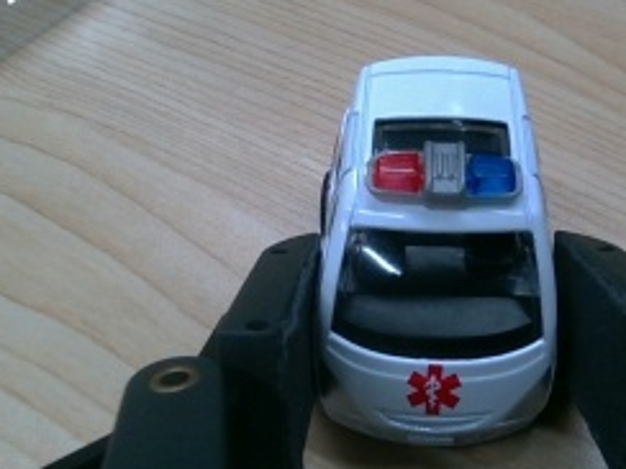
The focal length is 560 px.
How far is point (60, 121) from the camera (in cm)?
14.1
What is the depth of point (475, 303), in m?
0.079
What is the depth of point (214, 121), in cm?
14.1
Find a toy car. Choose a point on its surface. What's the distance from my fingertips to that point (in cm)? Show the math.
Where the fingertips would meet: pixel (433, 270), depth ~ 11.2 cm
Toy car: pixel (437, 285), depth ~ 7.9 cm
Forward = object depth - fingertip depth = 7.9 - 11.2 = -3.3 cm
Right of the fingertips ~ -0.2 cm
Down from the fingertips ~ 0.0 cm
Total distance = sqrt(forward**2 + right**2 + down**2) = sqrt((-3.3)**2 + (-0.2)**2 + 0.0**2) = 3.3 cm
